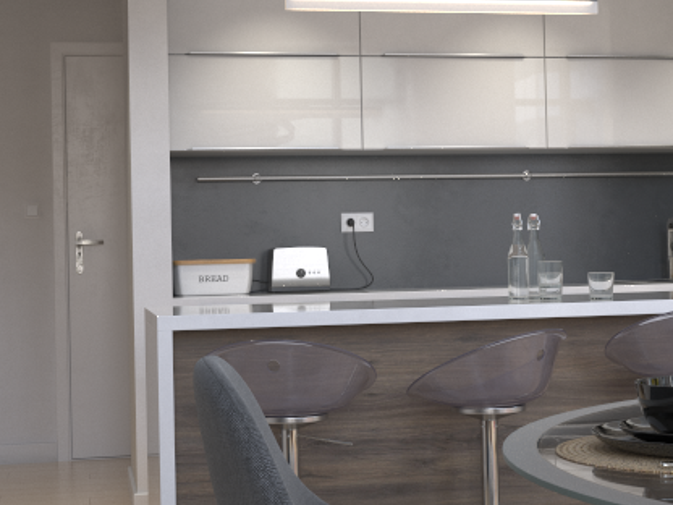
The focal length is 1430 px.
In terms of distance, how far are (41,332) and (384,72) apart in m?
2.40

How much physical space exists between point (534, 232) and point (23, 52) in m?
3.76

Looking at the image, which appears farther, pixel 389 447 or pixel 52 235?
pixel 52 235

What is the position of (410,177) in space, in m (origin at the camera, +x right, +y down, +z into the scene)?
(0.33, -0.34, 6.40)

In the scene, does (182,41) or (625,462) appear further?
(182,41)

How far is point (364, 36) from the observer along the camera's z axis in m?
6.10

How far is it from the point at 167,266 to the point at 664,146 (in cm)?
228

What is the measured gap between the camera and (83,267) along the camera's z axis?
7.38 metres

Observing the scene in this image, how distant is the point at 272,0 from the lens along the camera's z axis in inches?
237

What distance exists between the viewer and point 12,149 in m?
7.33

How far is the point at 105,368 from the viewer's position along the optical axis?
7.40 m

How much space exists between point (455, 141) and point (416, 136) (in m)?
0.17

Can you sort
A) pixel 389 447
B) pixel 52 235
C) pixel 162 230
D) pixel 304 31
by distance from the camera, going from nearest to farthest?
pixel 389 447
pixel 162 230
pixel 304 31
pixel 52 235

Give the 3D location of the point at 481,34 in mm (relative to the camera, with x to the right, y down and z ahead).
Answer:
(629, -945, 6186)

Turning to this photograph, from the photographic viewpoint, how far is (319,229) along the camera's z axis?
20.9 feet

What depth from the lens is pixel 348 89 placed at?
6082 millimetres

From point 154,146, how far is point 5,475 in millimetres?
2122

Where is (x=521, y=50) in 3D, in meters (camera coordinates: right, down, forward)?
(0.81, -0.88, 6.22)

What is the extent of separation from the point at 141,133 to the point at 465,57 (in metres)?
1.47

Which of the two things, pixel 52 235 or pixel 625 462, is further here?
pixel 52 235

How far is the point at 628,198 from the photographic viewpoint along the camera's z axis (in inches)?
261

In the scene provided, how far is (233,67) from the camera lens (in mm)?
6001

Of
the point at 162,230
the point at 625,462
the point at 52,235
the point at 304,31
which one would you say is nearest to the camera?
the point at 625,462
